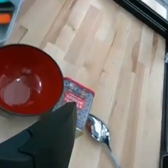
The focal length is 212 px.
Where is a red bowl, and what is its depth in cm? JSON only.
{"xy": [22, 79], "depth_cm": 32.8}
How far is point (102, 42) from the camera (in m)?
0.525
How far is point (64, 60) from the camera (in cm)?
43.3
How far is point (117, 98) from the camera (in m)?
0.464
